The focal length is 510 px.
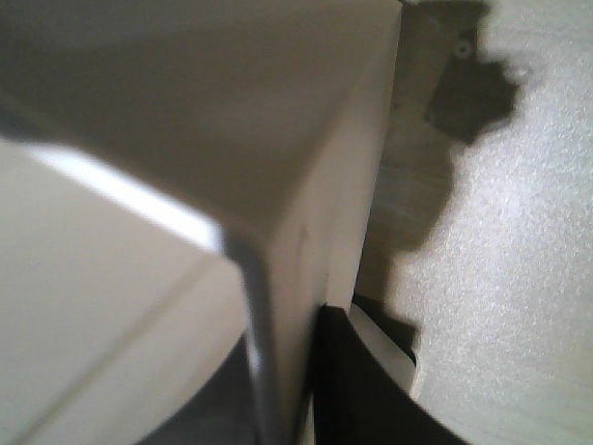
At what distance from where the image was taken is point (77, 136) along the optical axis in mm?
79

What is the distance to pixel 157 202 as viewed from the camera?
73 millimetres

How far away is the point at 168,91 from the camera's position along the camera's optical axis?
9.7cm

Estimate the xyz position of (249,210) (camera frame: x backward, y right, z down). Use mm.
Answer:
(-71, -6, -2)

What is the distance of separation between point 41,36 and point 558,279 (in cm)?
66.2

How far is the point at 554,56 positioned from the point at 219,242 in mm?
645

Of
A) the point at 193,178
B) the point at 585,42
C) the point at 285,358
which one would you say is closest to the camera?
the point at 193,178

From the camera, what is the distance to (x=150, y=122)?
3.39 inches

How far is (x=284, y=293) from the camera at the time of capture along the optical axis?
83 millimetres

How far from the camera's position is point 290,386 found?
0.10 metres

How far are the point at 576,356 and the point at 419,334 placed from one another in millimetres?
200

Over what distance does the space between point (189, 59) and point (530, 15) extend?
61.1 cm

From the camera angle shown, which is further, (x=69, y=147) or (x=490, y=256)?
(x=490, y=256)

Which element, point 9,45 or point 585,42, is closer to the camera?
point 9,45

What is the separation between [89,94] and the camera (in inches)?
3.40

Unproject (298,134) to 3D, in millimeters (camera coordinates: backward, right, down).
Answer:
(-95, 0, -16)

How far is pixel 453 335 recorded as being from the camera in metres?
0.71

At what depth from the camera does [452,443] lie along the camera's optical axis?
0.222 ft

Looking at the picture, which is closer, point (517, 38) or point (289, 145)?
point (289, 145)

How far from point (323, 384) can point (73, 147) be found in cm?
5.5

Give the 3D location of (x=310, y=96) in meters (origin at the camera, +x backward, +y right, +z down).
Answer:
(-0.111, 0.003, -0.027)

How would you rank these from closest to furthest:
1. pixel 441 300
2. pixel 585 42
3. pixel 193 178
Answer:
pixel 193 178 → pixel 585 42 → pixel 441 300
